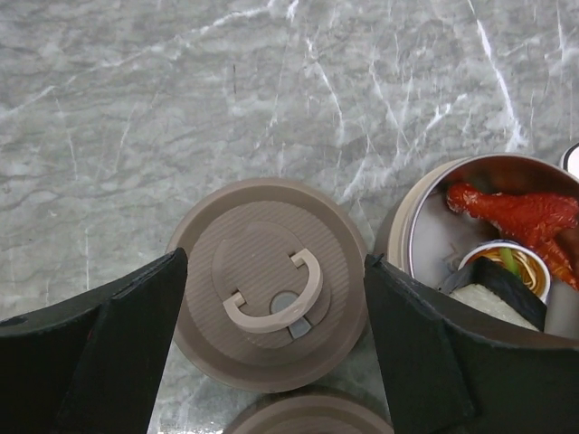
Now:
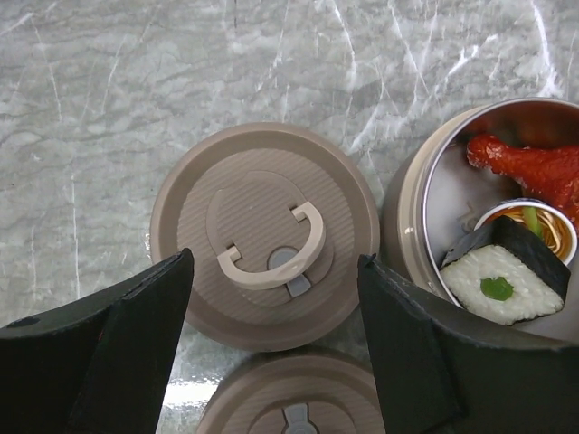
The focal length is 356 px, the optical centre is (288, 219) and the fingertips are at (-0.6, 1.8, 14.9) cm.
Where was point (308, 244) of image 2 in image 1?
[307, 288]
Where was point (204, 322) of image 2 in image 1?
[211, 365]
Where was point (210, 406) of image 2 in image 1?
out of view
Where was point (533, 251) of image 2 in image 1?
[511, 289]
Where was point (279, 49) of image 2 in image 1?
[274, 111]
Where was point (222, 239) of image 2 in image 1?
[227, 286]
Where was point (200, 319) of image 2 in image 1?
[207, 363]
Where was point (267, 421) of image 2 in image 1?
out of view
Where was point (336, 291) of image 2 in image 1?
[334, 331]
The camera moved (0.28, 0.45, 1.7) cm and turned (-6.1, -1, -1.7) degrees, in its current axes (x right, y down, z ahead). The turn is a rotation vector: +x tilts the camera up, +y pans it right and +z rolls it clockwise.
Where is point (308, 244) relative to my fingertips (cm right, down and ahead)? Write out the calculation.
Same point in image 1: (307, 288)
Lens distortion: small
With the camera's turn undone = (307, 288) rotated by (6.1, 1, 1.7) degrees = (311, 250)
Shift in y = 250 − 244 = 6 px, too small to triangulate
Depth by eye ≈ 15.9 cm
Right of the camera = (x − centre x) × depth / focal length = (308 − 288) × 15.9 / 356 = 0.9 cm
Down from the camera = (y − centre y) × depth / focal length = (244 − 219) × 15.9 / 356 = 1.1 cm
Offset = (right, down, depth) − fingertips = (0.9, 1.1, 15.9) − (-0.6, 1.8, 14.9) = (1.5, -0.7, 1.0) cm
If I closed now, would that point be between the fingertips? maybe
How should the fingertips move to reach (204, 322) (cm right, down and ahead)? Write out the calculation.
Same point in image 1: (211, 365)
Lens distortion: small, but the shift is too small to rely on once the turn is undone
Depth by eye ≈ 17.1 cm
Right of the camera = (x − centre x) × depth / focal length = (204 − 288) × 17.1 / 356 = -4.0 cm
Down from the camera = (y − centre y) × depth / focal length = (322 − 219) × 17.1 / 356 = 4.9 cm
Offset = (right, down, depth) − fingertips = (-4.0, 4.9, 17.1) − (-0.6, 1.8, 14.9) = (-3.4, 3.1, 2.2) cm
If I closed now, would that point be between the fingertips? no
